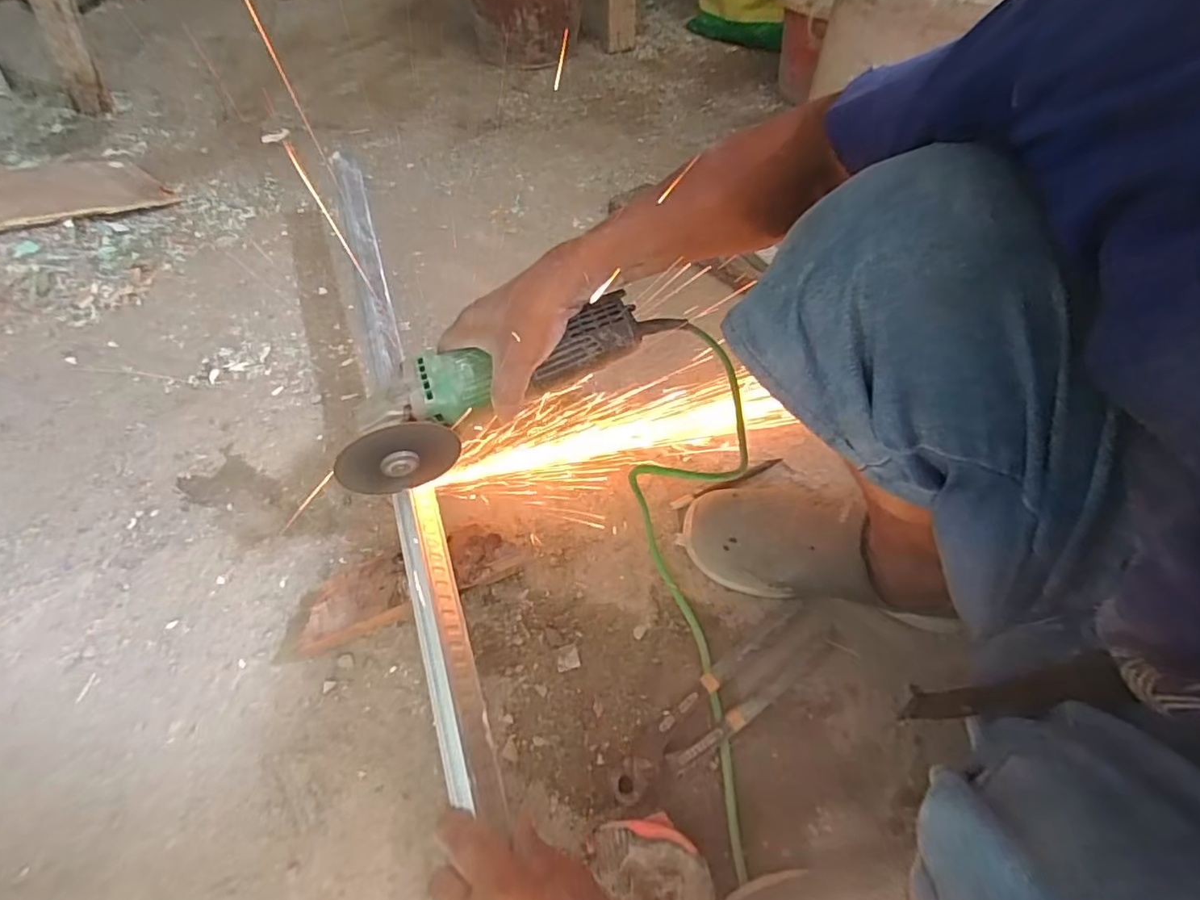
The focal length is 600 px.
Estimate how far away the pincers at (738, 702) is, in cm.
48.4
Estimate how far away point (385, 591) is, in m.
0.504
